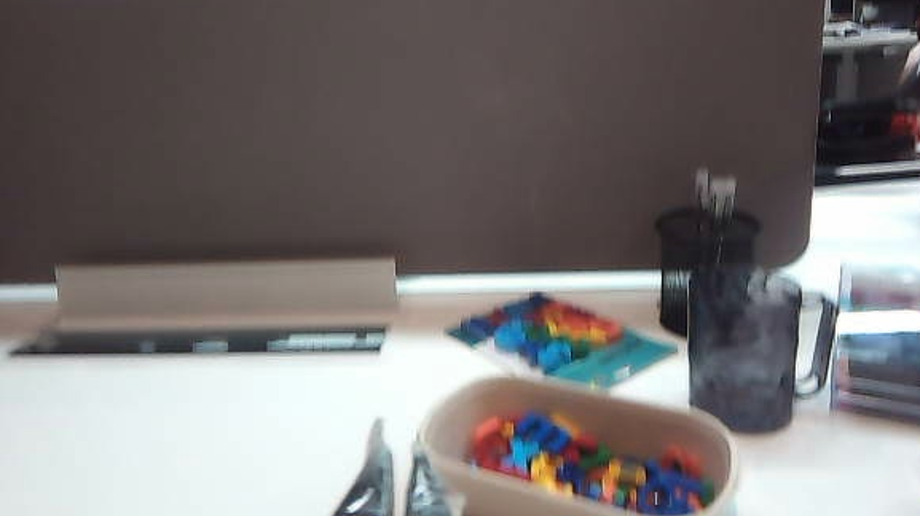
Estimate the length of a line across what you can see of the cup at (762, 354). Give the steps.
Real span ≈ 11.4 cm
Edge pixels: (762, 271), (762, 430)
Apparent span = 430 - 271 = 159 px
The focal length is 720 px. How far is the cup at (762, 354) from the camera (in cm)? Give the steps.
Depth = focal length · real span / apparent span = 720 · 11.4 / 159 = 51.6 cm
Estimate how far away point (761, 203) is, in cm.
72.9
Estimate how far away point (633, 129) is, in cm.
71.7
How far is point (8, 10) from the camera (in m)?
0.735
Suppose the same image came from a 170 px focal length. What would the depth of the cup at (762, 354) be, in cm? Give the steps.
Depth = focal length · real span / apparent span = 170 · 11.4 / 159 = 12.2 cm
